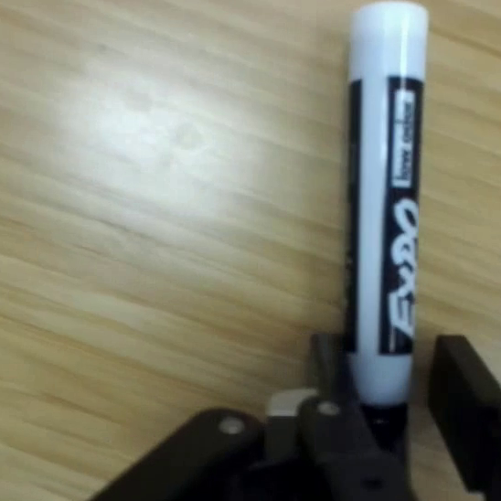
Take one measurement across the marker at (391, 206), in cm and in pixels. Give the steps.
Real size: about 1.5 cm
Endpoints: (349, 205), (418, 208)
Size in the image = sqrt((418 - 349)^2 + (208 - 205)^2) = 69 px
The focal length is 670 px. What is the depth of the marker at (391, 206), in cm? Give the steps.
Distance from the camera = focal length * real size / size in the image = 670 * 1.5 / 69 = 14.6 cm
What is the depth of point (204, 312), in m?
0.166
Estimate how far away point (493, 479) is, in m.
0.136
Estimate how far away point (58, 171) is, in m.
0.163
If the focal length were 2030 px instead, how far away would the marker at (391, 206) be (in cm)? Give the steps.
Distance from the camera = focal length * real size / size in the image = 2030 * 1.5 / 69 = 44.1 cm
